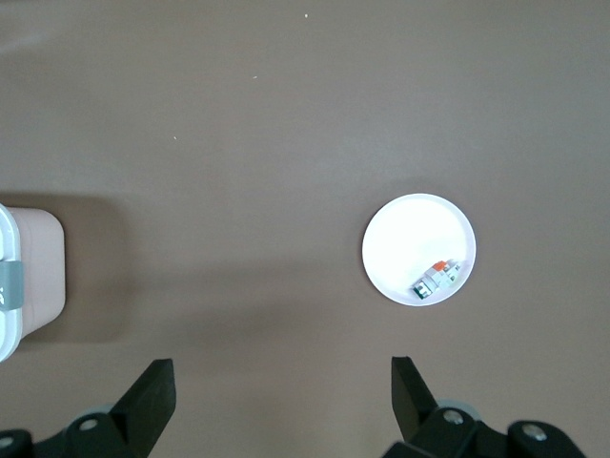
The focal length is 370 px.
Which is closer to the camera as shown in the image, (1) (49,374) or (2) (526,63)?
(2) (526,63)

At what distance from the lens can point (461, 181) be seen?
2.005ft

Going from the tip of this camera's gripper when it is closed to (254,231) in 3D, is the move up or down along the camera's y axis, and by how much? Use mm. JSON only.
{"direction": "up", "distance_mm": 58}

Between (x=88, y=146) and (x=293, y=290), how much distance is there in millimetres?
425

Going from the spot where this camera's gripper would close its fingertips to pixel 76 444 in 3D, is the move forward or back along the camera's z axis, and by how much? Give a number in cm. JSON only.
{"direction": "back", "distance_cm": 6.8}

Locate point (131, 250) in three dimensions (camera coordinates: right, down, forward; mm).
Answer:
(-303, 34, 632)

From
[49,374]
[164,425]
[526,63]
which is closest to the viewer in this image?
[164,425]

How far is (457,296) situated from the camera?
62.5cm

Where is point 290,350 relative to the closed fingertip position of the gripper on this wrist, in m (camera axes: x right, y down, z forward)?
(-0.019, 0.148, 0.473)

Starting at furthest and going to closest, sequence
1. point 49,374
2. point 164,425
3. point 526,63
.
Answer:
point 49,374 > point 526,63 > point 164,425

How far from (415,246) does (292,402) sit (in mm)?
344

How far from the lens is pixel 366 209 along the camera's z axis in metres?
0.618

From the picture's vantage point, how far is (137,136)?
61.8cm

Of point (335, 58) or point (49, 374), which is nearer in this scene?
point (335, 58)

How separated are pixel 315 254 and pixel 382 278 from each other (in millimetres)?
120

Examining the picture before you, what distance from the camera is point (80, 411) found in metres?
0.655

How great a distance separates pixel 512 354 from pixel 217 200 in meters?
0.568

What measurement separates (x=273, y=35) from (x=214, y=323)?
1.617 feet

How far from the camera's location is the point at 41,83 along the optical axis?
0.615 m

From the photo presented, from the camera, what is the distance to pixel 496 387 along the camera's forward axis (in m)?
0.634

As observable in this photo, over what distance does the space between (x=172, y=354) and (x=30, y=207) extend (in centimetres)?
35.2

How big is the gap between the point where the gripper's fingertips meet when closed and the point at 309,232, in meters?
0.463

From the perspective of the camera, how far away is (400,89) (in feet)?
1.976

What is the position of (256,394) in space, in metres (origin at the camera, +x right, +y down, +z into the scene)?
(-0.088, 0.288, 0.644)

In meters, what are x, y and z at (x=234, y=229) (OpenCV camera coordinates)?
(-0.122, -0.002, 0.625)

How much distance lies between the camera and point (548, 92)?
597 mm
